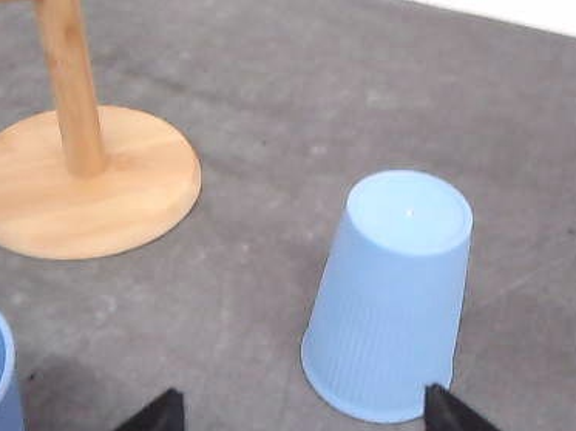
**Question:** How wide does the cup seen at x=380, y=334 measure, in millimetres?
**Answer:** My estimate is 68 millimetres.

